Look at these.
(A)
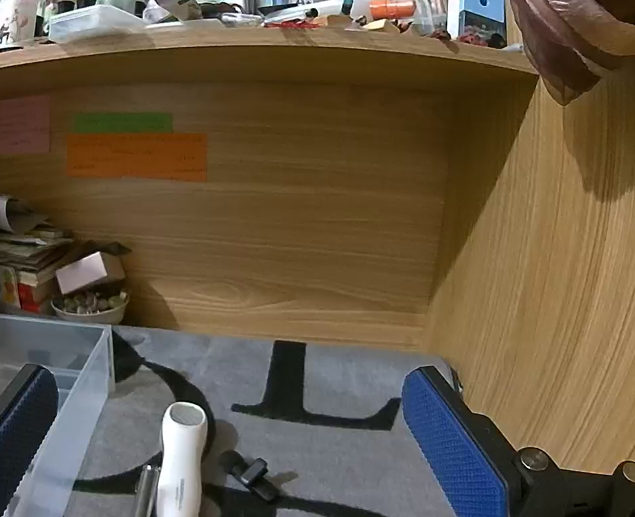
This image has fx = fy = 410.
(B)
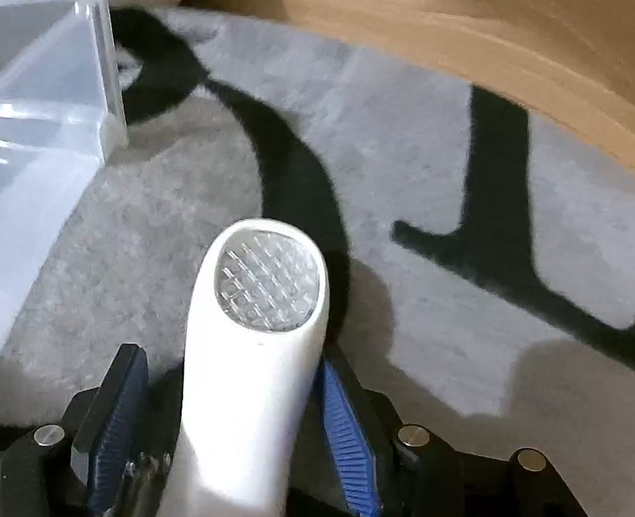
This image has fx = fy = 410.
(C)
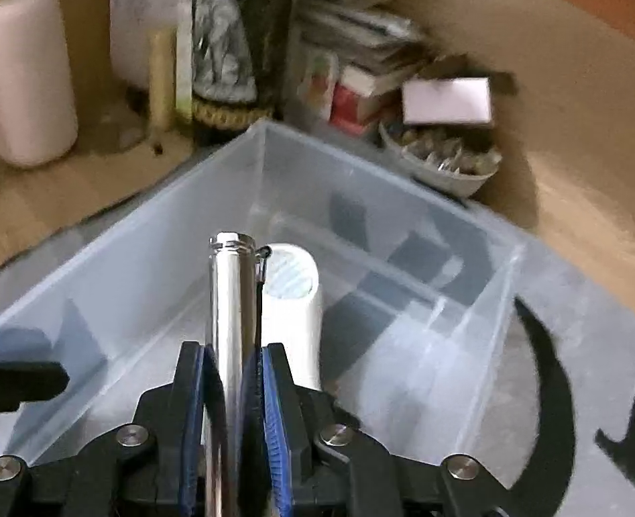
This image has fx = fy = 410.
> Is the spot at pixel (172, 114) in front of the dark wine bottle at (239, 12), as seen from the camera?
no
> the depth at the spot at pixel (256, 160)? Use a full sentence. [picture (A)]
The camera's distance to the spot at pixel (256, 160) comes out to 20.3 inches.
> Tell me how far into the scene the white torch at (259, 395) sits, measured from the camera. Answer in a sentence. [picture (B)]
From where the picture was taken, the white torch at (259, 395) is about 3.6 inches away.
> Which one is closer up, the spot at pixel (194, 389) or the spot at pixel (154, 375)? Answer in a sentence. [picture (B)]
Checking the spot at pixel (194, 389) against the spot at pixel (154, 375), the one with less depth is the spot at pixel (194, 389).
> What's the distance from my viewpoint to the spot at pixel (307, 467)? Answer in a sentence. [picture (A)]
The picture puts the spot at pixel (307, 467) at a depth of 13.0 inches.
